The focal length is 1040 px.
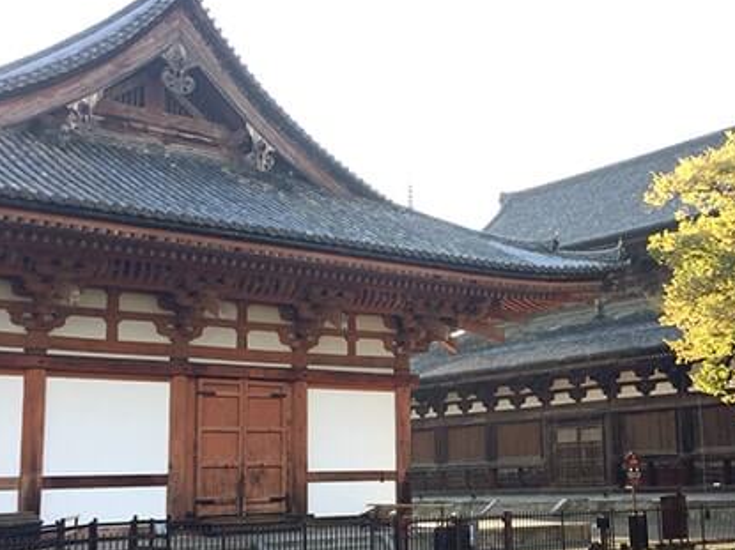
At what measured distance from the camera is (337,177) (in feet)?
74.5

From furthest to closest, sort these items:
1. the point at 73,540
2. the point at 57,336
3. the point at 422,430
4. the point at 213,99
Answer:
the point at 422,430, the point at 213,99, the point at 57,336, the point at 73,540

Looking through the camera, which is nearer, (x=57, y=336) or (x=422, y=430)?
(x=57, y=336)

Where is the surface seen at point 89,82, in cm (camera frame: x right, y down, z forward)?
(-506, -352, 1967)

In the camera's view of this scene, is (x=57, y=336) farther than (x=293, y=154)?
No

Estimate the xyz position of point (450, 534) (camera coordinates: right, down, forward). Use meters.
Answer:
(1.53, 4.81, 19.10)

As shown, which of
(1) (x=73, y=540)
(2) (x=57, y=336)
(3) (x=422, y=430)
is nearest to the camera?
(1) (x=73, y=540)

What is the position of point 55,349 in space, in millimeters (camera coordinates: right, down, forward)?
(-5031, 1213, 17378)

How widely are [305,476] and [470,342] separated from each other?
23.3 metres

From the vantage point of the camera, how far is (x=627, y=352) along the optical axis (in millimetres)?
30434

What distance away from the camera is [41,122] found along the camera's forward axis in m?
19.3

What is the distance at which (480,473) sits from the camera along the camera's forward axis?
124 ft

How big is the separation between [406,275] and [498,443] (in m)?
20.0

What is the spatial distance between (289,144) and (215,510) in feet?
25.5

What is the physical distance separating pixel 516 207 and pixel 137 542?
3709 cm

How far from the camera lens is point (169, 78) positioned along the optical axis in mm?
20607

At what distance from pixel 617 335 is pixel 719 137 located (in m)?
11.3

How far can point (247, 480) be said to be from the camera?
18891 millimetres

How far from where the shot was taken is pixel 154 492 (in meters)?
17.9

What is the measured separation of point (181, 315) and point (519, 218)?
3216 cm

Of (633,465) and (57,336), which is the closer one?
(57,336)

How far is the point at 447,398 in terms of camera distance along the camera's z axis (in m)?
39.8

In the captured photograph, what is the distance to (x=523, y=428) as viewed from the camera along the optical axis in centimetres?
3639
